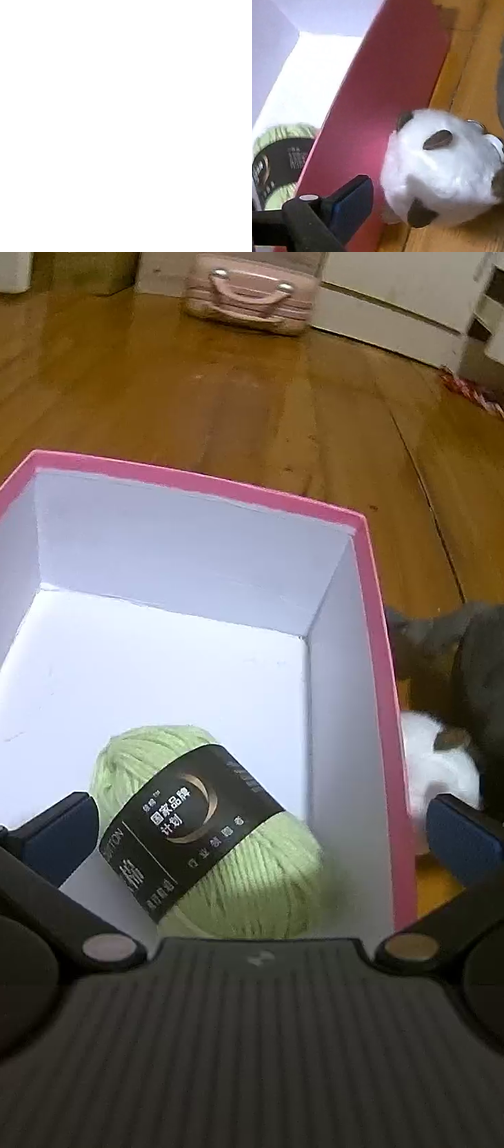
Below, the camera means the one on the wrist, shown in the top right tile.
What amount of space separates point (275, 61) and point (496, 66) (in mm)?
249

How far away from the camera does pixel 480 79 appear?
0.988ft

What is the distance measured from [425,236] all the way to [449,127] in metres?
0.103

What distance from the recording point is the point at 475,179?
19.8 centimetres

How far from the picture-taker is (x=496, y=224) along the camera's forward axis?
0.245 metres

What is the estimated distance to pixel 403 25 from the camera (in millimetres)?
252

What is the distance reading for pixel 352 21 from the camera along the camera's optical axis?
1.152 feet

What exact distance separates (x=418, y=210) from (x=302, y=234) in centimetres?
13.5

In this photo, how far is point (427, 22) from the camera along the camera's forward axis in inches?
11.11

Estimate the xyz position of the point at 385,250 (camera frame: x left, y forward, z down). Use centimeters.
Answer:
(-0.3, 27.6, 10.1)

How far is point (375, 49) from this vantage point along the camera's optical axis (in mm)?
229

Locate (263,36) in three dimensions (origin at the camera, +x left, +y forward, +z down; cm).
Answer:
(13.3, 37.6, -9.7)

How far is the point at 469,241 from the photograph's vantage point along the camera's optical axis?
0.250 m

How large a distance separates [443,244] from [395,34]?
0.162m

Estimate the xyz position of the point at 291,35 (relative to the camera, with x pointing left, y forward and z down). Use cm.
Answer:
(10.7, 40.7, -10.5)

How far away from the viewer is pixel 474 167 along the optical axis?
0.200m

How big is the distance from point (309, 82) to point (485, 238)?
0.261 metres

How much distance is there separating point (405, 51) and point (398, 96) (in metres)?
0.034
